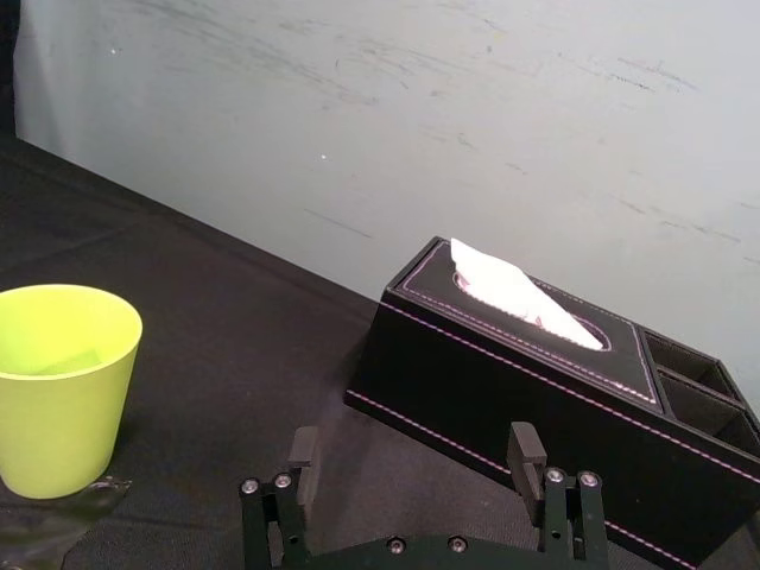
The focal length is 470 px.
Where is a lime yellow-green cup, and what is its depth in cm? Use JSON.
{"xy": [58, 385], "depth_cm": 16.9}
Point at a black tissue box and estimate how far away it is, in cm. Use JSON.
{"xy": [558, 380], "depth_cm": 26.2}
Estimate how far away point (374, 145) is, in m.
0.663
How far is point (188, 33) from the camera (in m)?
0.695
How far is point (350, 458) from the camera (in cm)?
28.5
